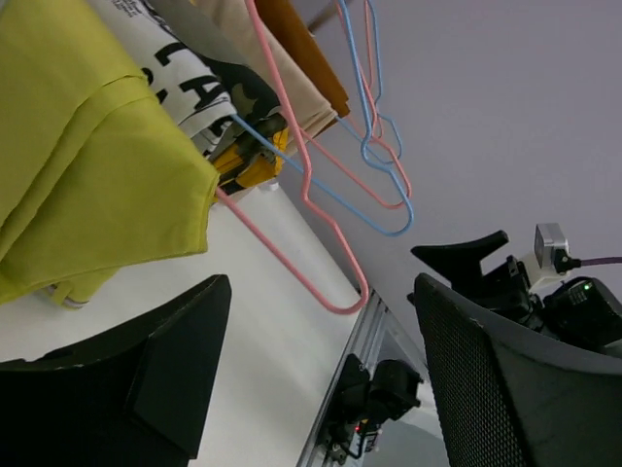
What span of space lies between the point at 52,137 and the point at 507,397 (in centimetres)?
26.7

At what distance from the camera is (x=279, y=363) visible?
0.625 metres

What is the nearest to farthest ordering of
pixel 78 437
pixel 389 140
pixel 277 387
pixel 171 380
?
pixel 78 437 → pixel 171 380 → pixel 277 387 → pixel 389 140

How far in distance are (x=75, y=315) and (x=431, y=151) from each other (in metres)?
0.640

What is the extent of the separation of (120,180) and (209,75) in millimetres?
127

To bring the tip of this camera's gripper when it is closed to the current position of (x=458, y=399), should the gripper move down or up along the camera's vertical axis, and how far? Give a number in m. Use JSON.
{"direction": "down", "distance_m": 0.025}

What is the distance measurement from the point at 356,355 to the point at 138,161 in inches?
25.56

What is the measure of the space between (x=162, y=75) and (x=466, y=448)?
1.072ft

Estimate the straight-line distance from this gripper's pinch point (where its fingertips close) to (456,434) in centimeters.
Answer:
7.0

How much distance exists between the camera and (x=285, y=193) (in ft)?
2.689

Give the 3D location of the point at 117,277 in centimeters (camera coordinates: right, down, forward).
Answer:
(-25.3, 5.5, 47.9)

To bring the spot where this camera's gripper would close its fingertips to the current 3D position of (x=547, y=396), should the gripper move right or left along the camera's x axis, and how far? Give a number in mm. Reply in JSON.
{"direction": "right", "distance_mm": 36}

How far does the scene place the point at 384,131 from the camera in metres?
0.753

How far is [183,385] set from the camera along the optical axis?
0.337 ft

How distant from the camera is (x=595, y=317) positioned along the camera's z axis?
0.396 metres

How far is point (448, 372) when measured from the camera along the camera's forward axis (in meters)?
0.109

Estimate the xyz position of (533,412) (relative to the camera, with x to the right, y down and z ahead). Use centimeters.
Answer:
(3.7, 3.0, 6.4)

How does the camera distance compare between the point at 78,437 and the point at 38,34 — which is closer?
the point at 78,437

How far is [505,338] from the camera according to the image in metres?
0.084

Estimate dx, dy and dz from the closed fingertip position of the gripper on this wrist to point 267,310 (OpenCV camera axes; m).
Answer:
(-0.084, 0.112, 0.501)

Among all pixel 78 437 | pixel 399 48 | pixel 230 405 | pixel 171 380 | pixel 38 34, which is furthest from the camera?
pixel 399 48

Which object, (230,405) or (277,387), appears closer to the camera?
(230,405)

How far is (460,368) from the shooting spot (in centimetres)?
9.8

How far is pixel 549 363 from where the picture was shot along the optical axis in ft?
0.210

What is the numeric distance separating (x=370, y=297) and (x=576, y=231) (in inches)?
17.46

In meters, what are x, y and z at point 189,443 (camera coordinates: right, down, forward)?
(-0.036, 0.059, 0.107)

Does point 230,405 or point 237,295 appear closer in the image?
point 230,405
